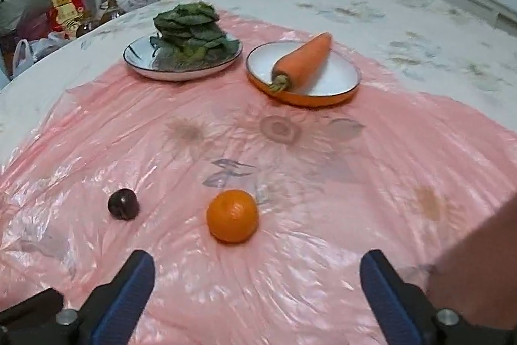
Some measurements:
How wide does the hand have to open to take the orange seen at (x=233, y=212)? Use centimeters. Around 4.3 cm, I'd say.
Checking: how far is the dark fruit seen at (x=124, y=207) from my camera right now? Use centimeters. It's 25.5 cm away.
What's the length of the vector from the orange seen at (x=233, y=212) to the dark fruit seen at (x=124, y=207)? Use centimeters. Just about 9.9 cm.
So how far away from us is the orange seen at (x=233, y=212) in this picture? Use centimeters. Roughly 24.8 cm from the viewpoint.
